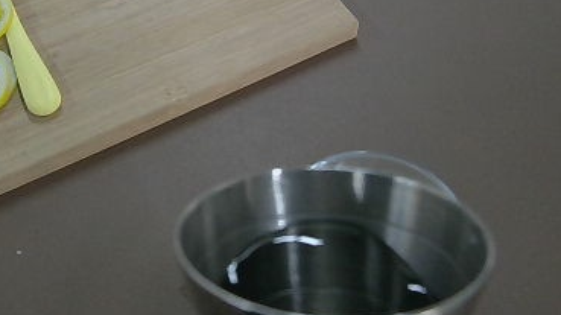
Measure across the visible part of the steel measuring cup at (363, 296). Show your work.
Physical size ≈ 9.4 cm
Endpoints: (193, 296), (479, 296)
Size in the image = 479 − 193 = 286 px
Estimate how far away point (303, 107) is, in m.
0.487
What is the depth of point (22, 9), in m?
0.515
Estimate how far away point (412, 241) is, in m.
0.255
